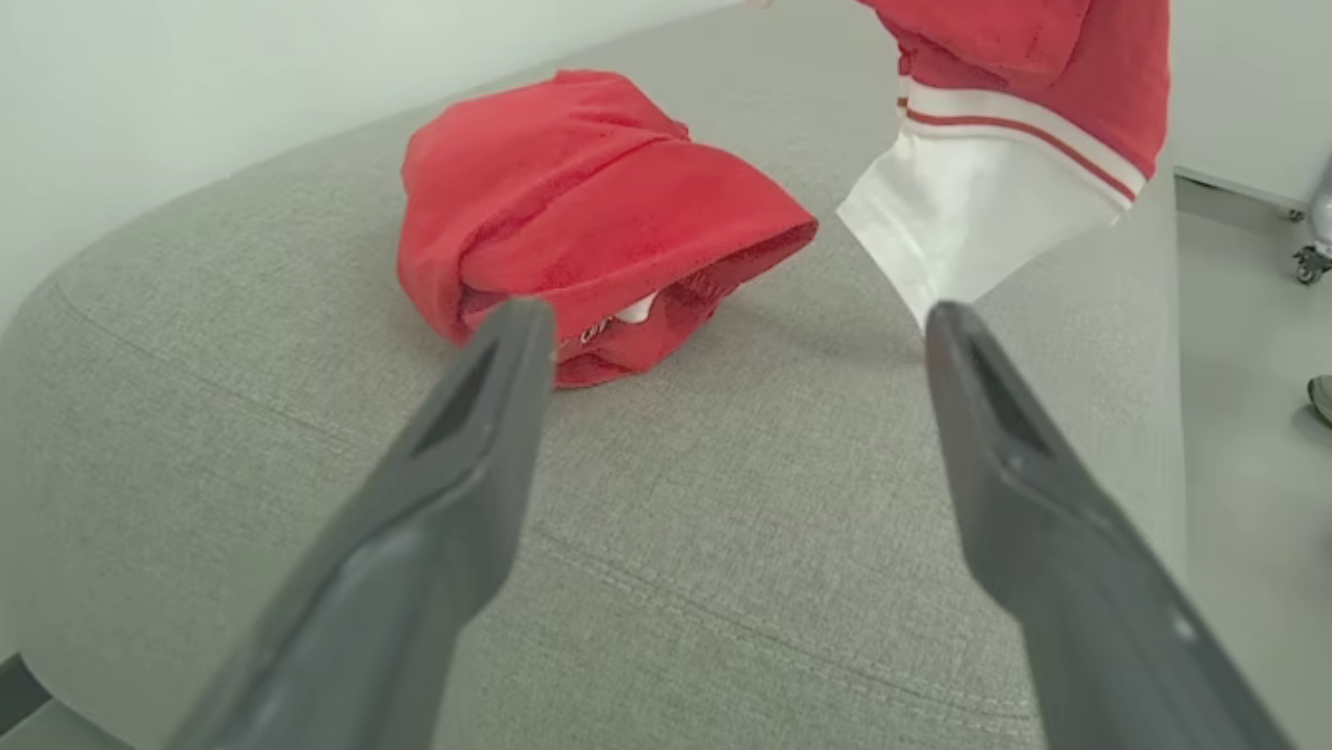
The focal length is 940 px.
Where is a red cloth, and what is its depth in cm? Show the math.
Position in the image: (581, 210)
Endpoints: (434, 330), (684, 129)
Apparent size = sqrt((684 - 434)**2 + (330 - 129)**2) = 321 px
Actual size ~ 12.4 cm
Depth = focal length * actual size / apparent size = 940 * 12.4 / 321 = 36.3 cm
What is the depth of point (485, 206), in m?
0.34
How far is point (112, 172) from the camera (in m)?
0.50
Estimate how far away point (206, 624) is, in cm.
37.7
